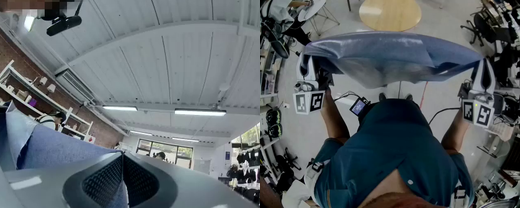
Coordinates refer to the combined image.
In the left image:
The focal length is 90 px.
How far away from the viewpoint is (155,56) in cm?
151.9

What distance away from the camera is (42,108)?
213.0 centimetres

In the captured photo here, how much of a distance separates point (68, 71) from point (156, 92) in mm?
2381

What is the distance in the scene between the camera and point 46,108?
2.243 m

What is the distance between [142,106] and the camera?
2779 mm

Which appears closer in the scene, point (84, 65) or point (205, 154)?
point (84, 65)

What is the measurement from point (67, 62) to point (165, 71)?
7.470ft

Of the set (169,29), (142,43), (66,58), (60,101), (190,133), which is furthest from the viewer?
(190,133)

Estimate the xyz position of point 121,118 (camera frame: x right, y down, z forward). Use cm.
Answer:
(-42.8, 70.4, 458.8)

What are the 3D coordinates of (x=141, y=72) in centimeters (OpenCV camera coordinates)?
(23.5, -64.8, 192.4)

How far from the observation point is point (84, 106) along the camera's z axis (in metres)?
3.636

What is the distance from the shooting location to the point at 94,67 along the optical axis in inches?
83.32

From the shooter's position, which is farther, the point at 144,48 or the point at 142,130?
the point at 142,130

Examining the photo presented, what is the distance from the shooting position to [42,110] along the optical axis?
7.030 ft

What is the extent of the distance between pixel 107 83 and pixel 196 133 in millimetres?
3891

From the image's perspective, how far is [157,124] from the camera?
3984mm

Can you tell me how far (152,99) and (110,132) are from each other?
3595mm
